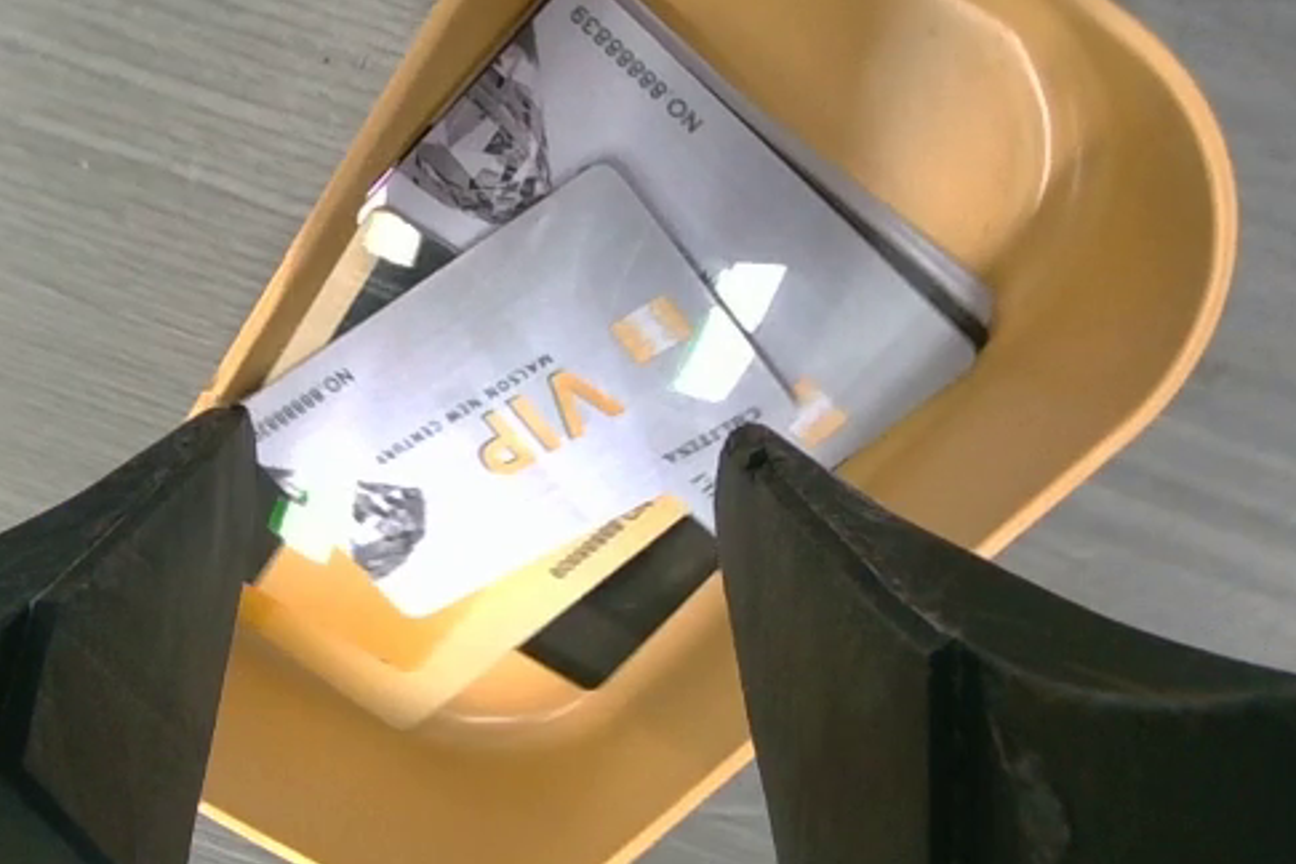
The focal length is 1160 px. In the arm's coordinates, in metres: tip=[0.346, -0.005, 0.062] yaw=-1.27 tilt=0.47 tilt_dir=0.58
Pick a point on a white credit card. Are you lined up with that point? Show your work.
White credit card: pixel (529, 401)
Spot straight below the gripper: (516, 317)
Gap right in the image: about 0.002 m
Gap up in the image: about -0.015 m
Image right, in the arm's axes = (cos(yaw), sin(yaw)) = (cos(-1.27), sin(-1.27)) = (0.296, -0.955)
Image up, in the arm's axes = (-sin(yaw), cos(yaw)) = (0.955, 0.296)
Move = gap right * image right + gap up * image up = 0.002 * (0.296, -0.955) + (-0.015) * (0.955, 0.296) = (-0.014, -0.006) m
Goal = tip + move = (0.346, -0.005) + (-0.014, -0.006) = (0.332, -0.011) m
Length of the move = sqrt((-0.014)^2 + (-0.006)^2) = 0.015 m
Lined up (within 0.02 m)? 0.015 < 0.02, so yes
